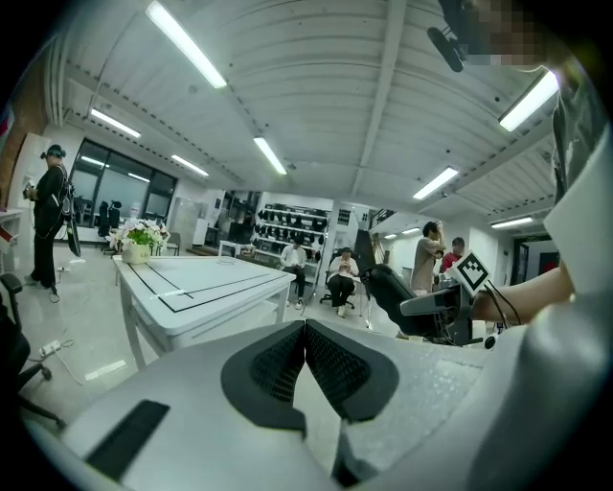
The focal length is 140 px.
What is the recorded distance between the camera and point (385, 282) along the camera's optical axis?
9.43 inches

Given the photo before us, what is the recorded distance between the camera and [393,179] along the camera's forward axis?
9.332ft

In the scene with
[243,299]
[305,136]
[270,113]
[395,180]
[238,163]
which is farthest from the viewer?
[238,163]

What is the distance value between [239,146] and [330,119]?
210.7 cm

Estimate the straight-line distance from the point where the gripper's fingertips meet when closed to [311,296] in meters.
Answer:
3.002

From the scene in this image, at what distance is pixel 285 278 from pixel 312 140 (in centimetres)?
256.4

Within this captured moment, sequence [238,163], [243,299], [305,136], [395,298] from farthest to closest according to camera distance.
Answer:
1. [238,163]
2. [305,136]
3. [243,299]
4. [395,298]

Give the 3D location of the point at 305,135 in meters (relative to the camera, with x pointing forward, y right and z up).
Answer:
(2.174, -0.007, 1.943)

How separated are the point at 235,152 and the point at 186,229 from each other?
3295mm

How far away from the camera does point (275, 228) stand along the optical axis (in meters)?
3.945

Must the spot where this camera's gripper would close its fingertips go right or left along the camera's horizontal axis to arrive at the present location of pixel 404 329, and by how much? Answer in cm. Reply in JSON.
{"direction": "right", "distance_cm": 18.4}

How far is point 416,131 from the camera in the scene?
142.1 cm

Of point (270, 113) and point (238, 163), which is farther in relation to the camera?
point (238, 163)

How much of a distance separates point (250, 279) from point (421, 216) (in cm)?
515.0

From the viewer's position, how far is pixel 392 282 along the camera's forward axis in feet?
0.768

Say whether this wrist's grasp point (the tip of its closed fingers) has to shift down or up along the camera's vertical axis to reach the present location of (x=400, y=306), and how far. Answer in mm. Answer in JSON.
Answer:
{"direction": "down", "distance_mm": 47}

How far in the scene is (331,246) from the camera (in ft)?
13.320

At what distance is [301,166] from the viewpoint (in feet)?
10.666

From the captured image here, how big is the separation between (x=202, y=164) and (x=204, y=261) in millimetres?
4199

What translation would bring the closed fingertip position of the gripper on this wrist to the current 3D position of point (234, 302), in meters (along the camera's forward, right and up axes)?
(0.292, -0.228, -0.121)

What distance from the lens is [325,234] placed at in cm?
380.5

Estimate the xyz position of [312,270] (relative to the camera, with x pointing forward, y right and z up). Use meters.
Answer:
(3.944, 0.200, -0.690)

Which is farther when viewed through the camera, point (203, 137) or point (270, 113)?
point (203, 137)

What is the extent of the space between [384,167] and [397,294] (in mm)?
3203

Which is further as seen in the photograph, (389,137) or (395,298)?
(389,137)

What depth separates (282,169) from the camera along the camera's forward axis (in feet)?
9.453

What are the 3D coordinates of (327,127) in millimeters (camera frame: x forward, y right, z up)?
(1881, 340, 1877)
